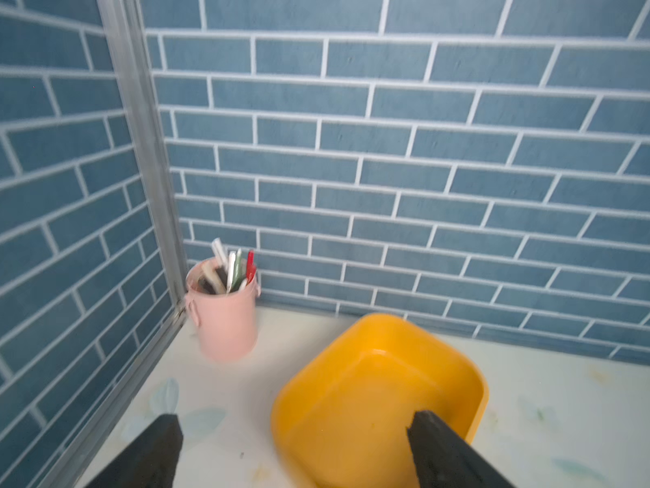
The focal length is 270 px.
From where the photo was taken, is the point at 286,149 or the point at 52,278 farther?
the point at 286,149

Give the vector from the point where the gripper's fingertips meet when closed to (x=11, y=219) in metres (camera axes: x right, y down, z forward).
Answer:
(-0.288, -0.079, 0.137)

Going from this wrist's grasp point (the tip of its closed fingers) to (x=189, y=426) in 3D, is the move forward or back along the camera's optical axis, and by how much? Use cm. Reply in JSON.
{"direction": "forward", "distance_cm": 20.8}

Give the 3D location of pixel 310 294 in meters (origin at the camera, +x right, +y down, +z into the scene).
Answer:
(-0.031, 0.091, 0.516)

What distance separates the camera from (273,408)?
27.4 centimetres

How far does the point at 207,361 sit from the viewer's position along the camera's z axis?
37.7cm

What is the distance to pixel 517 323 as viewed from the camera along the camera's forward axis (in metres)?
0.507

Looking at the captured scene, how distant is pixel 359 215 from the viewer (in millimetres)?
443

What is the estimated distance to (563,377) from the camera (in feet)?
1.435

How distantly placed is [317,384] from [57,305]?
32.1 cm

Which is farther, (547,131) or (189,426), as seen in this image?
(547,131)

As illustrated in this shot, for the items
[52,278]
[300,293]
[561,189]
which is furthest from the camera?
[300,293]

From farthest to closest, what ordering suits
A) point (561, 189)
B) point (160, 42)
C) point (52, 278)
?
point (561, 189) → point (160, 42) → point (52, 278)

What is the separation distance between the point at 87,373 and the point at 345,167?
1.481ft

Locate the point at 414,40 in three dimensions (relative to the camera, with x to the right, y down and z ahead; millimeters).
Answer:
(99, -218, 343)

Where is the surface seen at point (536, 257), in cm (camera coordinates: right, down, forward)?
(31.5, 2.0, 45.1)

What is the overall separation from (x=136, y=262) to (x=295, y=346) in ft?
0.942

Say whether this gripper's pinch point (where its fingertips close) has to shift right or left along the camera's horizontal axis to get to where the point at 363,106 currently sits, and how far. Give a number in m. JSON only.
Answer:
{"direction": "right", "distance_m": 0.057}

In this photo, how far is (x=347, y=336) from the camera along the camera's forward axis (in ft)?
1.192

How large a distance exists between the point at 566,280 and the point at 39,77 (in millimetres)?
717

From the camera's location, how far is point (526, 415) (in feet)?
1.221

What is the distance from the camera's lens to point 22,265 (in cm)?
24.1

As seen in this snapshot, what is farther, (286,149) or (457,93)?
(286,149)

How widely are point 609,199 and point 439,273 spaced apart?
8.67 inches

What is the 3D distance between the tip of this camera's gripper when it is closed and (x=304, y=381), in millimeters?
237

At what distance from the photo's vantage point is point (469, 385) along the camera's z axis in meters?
0.330

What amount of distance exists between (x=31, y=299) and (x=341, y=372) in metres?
0.370
